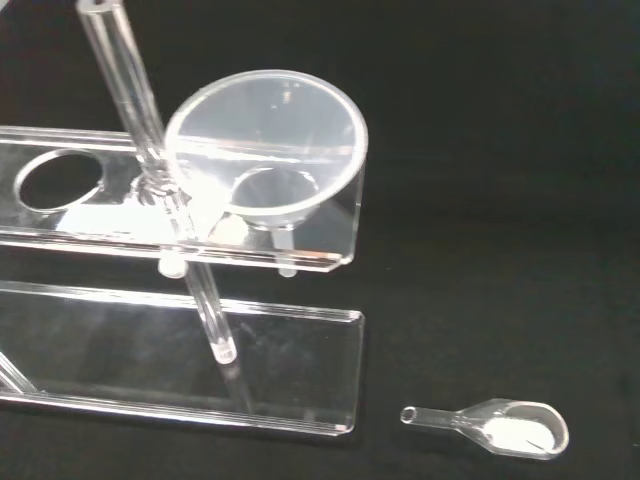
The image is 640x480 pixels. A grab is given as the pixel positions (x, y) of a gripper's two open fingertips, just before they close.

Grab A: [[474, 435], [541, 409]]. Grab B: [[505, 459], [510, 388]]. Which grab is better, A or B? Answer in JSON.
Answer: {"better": "B", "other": "too_narrow"}

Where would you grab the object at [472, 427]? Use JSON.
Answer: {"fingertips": [[514, 452], [515, 397]]}

